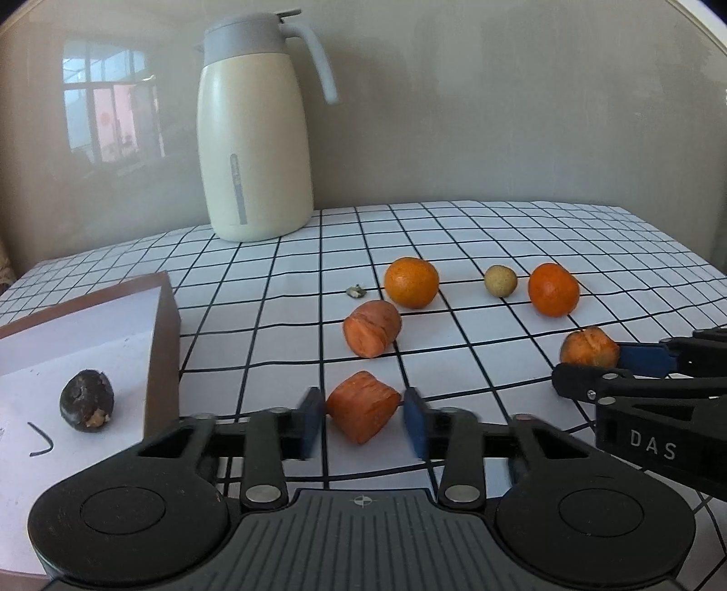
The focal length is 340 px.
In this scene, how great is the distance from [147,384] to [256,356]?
0.290ft

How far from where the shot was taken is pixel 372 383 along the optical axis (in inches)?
5.83

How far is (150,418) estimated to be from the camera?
0.118 meters

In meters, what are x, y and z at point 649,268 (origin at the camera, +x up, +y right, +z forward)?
(0.054, 0.341, 0.296)

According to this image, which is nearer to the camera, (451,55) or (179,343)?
(179,343)

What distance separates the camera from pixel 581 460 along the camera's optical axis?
2.49 inches

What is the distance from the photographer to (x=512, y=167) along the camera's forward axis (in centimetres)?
46.8

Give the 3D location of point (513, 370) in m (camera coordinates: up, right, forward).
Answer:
(-0.034, 0.091, 0.190)

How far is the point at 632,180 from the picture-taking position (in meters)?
0.482

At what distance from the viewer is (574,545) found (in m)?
0.040

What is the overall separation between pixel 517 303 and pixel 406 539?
0.237 m

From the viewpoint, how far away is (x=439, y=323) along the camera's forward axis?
0.234 metres

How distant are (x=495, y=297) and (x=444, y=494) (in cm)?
22.2

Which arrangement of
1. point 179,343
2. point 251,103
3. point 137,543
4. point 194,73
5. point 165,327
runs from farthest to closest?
1. point 194,73
2. point 251,103
3. point 179,343
4. point 165,327
5. point 137,543

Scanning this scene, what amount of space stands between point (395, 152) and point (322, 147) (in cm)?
10.2

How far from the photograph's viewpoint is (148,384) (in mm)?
130

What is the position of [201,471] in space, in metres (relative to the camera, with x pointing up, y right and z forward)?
(-0.038, -0.039, 0.068)

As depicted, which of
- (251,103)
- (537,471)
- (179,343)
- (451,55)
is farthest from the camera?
(451,55)

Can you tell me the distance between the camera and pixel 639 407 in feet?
0.291

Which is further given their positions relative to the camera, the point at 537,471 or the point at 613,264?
the point at 613,264

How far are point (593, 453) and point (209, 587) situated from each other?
8.6cm

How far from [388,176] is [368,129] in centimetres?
7.5

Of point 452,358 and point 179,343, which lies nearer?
point 452,358
